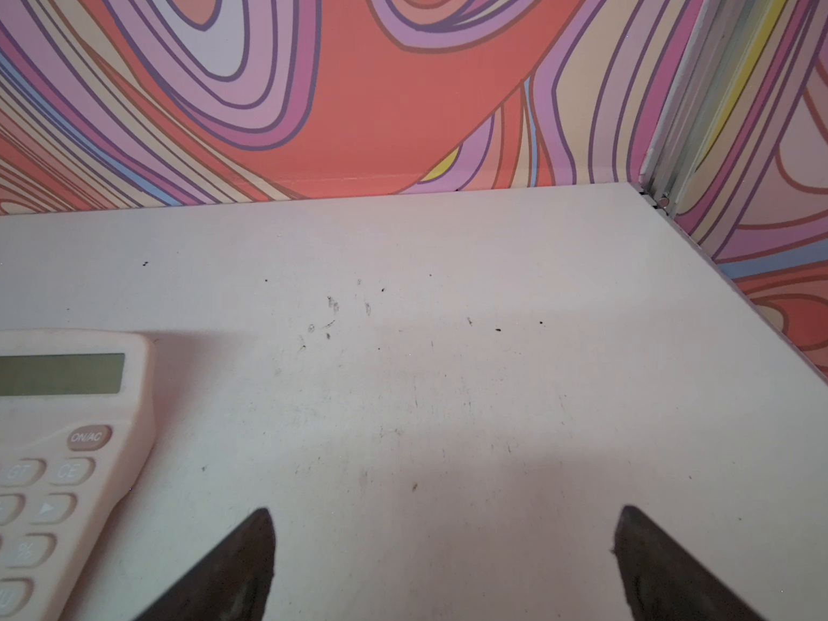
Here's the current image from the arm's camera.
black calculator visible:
false
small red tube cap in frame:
false
